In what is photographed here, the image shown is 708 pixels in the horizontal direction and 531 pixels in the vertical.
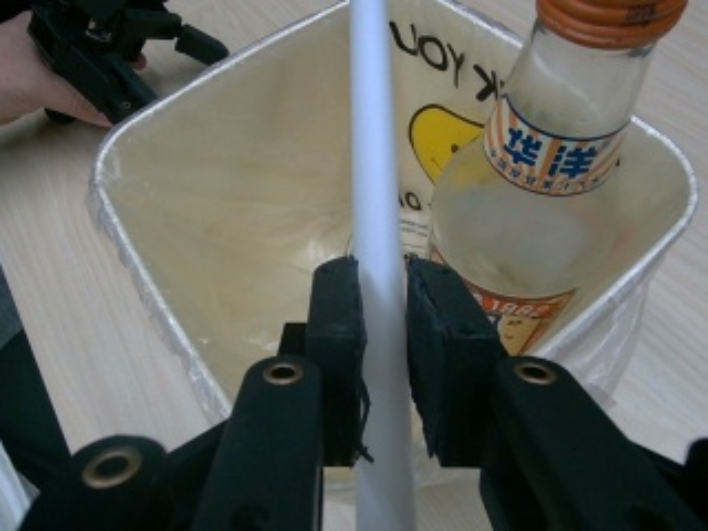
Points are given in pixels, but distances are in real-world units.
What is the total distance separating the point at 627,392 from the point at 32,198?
0.420 meters

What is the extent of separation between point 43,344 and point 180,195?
173 mm

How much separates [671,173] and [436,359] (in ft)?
0.396

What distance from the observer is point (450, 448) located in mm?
80

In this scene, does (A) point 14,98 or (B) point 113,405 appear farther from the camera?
(A) point 14,98

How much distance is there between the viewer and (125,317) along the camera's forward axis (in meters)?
0.301

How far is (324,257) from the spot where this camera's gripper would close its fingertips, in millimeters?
192

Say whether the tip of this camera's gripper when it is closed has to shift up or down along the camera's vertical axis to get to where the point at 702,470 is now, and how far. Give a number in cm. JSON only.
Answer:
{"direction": "down", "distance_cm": 1.7}

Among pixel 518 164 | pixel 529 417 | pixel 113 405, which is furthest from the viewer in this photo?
pixel 113 405

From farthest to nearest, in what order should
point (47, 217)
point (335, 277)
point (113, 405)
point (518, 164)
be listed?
point (47, 217)
point (113, 405)
point (518, 164)
point (335, 277)

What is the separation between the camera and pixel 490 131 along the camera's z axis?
0.138 metres

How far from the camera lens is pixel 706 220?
0.301 meters

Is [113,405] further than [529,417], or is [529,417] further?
[113,405]

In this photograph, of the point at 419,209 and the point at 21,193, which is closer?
the point at 419,209

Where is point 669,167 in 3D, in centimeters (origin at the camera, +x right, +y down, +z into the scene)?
(9.9, -3.1, 15.2)

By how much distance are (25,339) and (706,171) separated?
0.529m

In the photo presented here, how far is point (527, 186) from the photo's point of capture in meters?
0.134

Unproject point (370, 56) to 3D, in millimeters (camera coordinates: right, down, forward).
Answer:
(4, -57, 131)

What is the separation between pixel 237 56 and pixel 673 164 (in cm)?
16.1

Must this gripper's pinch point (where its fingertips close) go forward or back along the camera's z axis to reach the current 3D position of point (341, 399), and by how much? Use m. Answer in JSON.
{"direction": "back", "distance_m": 0.036}

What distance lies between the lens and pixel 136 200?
17.4cm

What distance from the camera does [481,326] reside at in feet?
0.256

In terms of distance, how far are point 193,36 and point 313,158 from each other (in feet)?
0.715

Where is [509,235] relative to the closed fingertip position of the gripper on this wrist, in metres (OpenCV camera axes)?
(0.042, -0.016, 0.035)

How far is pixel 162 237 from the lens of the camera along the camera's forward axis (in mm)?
182

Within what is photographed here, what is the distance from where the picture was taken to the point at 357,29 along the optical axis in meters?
0.138

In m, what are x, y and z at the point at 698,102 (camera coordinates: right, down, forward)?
(0.246, -0.116, 0.349)
